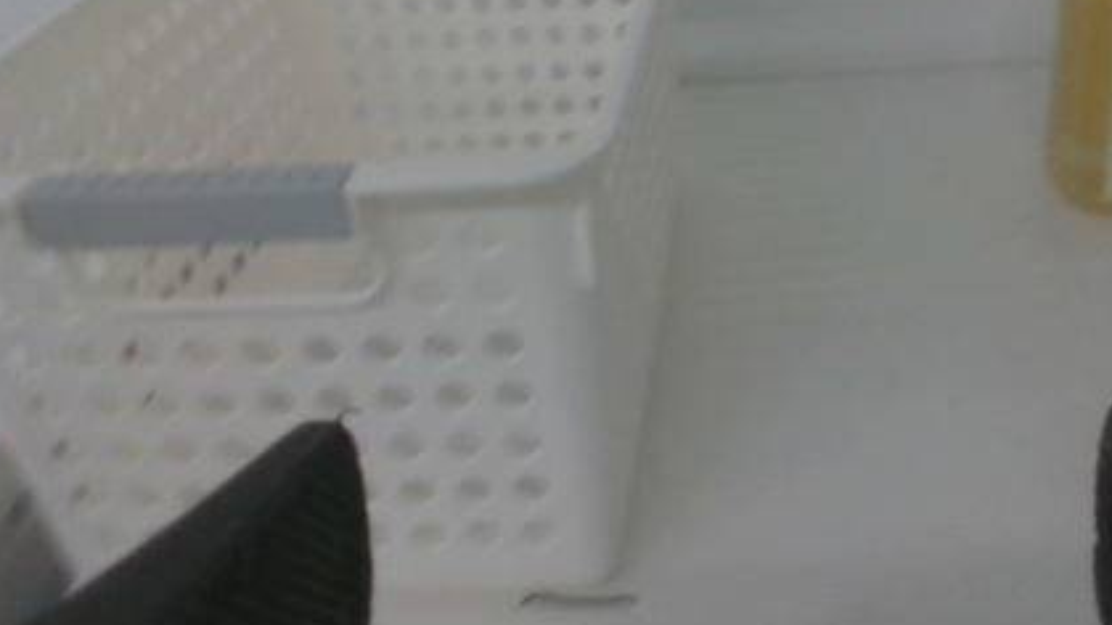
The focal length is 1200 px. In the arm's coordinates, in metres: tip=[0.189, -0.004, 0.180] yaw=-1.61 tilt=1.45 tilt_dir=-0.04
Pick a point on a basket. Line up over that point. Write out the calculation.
Basket: at (324, 215)
Going straight down, the gripper lands: below the image
Error right in the image ≈ -0.082 m
Error up in the image ≈ 0.128 m
Image right, in the arm's axes = (cos(yaw), sin(yaw)) = (cos(-1.61), sin(-1.61)) = (-0.039, -0.999)
Image up, in the arm's axes = (-sin(yaw), cos(yaw)) = (0.999, -0.039)
Move = error right × image right + error up × image up = -0.082 × (-0.039, -0.999) + 0.128 × (0.999, -0.039) = (0.131, 0.077) m
New position = tip + move = (0.189, -0.004) + (0.131, 0.077) = (0.320, 0.073) m
Distance to move = √(0.131² + 0.077²) = 0.152 m
Already lined up (within 0.02 m)? 0.152 ≥ 0.02, so no
